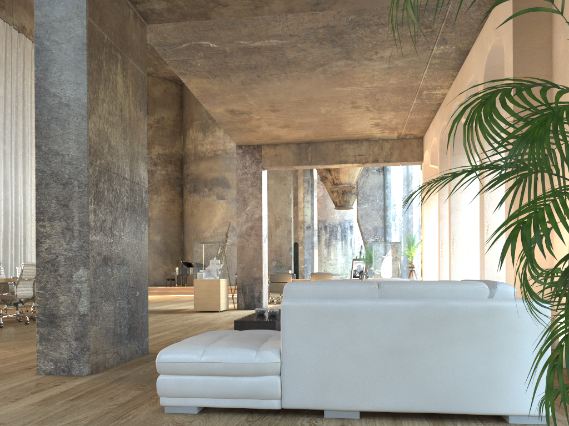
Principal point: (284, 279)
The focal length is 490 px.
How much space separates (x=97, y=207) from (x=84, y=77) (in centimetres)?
99

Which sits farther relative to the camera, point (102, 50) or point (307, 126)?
point (307, 126)

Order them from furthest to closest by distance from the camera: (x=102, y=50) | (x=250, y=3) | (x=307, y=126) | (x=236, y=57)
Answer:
(x=307, y=126) > (x=236, y=57) > (x=250, y=3) > (x=102, y=50)

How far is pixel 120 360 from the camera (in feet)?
13.9

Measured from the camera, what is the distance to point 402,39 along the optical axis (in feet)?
20.9

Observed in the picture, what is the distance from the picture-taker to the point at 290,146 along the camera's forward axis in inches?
444

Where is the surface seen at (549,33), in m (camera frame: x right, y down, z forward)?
(2.69, -2.50, 4.95)

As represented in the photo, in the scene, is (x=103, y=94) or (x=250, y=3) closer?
(x=103, y=94)

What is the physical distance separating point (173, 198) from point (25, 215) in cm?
1145

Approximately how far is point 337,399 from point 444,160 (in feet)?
24.8

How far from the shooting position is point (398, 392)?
98.6 inches

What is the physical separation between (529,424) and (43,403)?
2.70 metres

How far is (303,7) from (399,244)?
52.5m

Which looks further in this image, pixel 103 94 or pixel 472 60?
pixel 472 60

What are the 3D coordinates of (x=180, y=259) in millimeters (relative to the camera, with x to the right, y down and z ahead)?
(-5799, -1093, 27179)

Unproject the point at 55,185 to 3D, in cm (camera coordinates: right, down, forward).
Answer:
(-177, -72, 377)

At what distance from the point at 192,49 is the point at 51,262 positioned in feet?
13.7

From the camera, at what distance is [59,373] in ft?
12.4

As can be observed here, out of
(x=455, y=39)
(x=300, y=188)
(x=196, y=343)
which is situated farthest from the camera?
(x=300, y=188)

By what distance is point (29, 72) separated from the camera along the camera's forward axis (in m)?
16.1

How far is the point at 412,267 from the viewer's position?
11607 mm

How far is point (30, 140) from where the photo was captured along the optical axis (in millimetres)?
16189

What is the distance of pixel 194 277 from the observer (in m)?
40.7
